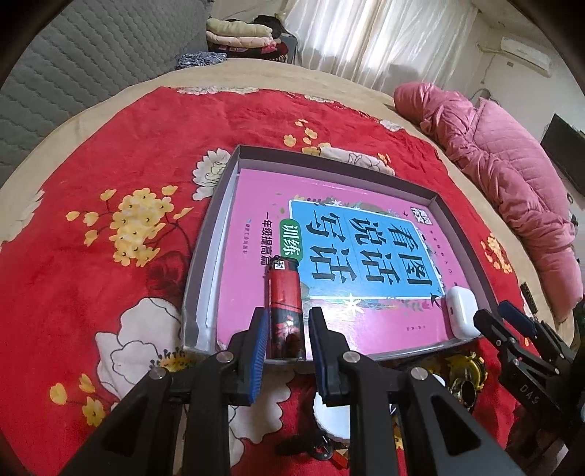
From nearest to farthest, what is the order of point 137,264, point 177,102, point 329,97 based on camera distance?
point 137,264, point 177,102, point 329,97

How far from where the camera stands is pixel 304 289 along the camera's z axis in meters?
0.171

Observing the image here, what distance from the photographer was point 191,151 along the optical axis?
0.250m

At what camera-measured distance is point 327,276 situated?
0.602 feet

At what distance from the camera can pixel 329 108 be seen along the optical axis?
0.475 meters

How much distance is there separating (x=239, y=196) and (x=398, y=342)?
0.201 m

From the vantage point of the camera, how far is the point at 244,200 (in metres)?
0.217

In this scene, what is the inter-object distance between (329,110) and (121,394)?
23.81 inches

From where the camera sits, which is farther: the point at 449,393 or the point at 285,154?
the point at 285,154

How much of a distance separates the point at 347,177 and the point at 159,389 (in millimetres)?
288

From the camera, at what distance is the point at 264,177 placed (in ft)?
0.813

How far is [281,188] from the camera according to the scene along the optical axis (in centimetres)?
24.2

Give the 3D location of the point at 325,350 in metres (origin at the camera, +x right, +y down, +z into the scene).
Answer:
(0.014, 0.037, 0.083)

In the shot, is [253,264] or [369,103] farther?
[369,103]

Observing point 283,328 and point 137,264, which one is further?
point 137,264

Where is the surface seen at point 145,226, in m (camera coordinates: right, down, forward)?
(-0.137, -0.028, 0.180)

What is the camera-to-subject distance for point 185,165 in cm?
22.9

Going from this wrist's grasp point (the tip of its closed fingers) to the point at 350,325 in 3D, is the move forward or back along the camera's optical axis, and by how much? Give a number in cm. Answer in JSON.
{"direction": "forward", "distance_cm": 3.0}

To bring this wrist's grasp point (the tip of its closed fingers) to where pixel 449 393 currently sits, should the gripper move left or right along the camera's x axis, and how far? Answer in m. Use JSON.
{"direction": "right", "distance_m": 0.053}

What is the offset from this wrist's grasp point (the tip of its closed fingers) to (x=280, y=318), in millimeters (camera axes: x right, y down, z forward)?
(-6, 5, 11)

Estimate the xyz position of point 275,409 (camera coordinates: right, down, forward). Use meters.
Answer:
(-0.009, 0.101, 0.123)

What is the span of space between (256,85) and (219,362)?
747 mm

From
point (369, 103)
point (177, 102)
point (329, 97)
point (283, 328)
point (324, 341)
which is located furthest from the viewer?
point (369, 103)

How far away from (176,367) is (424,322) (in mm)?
205

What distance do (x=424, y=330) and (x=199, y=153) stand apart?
0.315 m

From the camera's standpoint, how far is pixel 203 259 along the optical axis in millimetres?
148

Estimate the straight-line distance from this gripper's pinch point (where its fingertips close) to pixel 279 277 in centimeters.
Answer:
3.6
